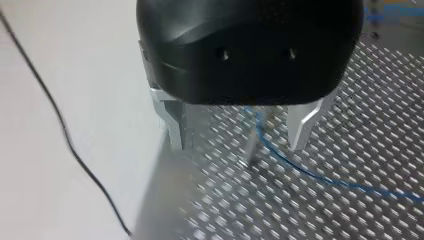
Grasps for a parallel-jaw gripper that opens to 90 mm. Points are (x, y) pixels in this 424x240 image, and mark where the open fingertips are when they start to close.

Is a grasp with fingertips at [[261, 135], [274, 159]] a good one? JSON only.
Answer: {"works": false, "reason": "finger_hits_object"}

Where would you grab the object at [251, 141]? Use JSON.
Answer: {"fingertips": [[239, 141], [267, 136]]}

